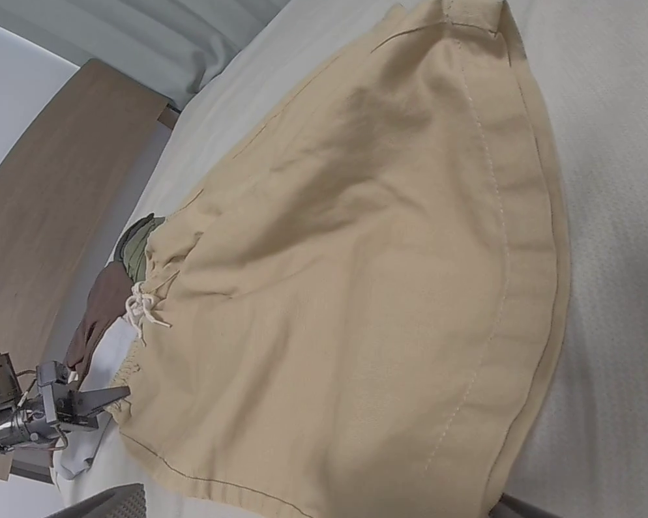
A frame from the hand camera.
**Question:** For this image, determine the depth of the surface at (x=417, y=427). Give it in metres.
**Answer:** 0.118 m from the camera.

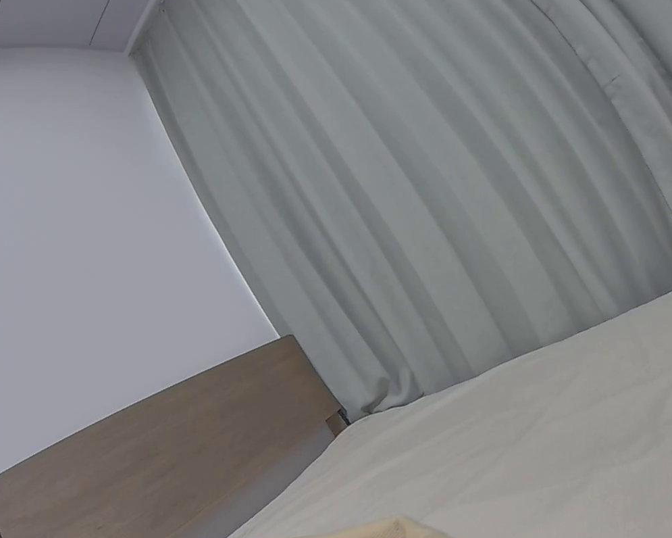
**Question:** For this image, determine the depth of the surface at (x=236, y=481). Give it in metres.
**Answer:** 0.996 m from the camera.

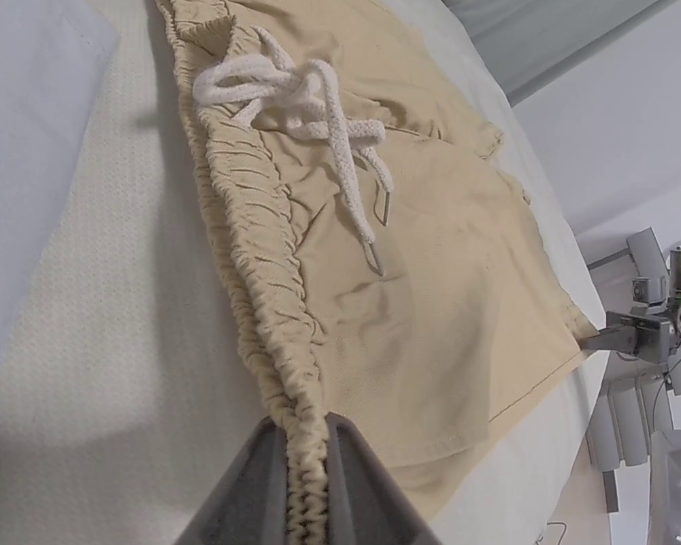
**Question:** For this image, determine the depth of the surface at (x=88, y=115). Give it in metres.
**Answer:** 0.093 m from the camera.

